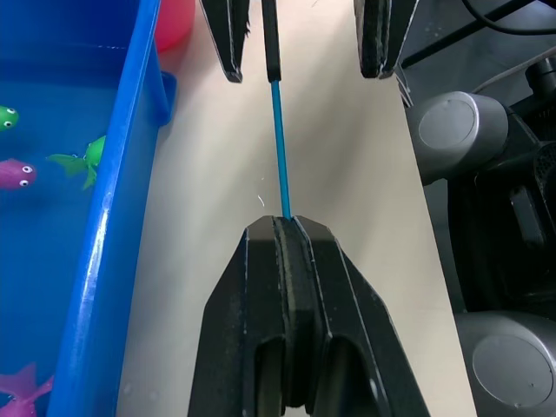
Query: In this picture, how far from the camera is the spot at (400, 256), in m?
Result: Somewhere near 0.228 metres.
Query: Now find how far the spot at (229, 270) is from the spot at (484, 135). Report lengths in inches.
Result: roughly 13.4 inches
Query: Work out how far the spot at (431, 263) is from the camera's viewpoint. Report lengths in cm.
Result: The camera is 22.8 centimetres from the spot at (431, 263).
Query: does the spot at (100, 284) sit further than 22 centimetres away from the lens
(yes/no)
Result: No.
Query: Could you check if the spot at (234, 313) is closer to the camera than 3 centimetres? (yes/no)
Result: No.
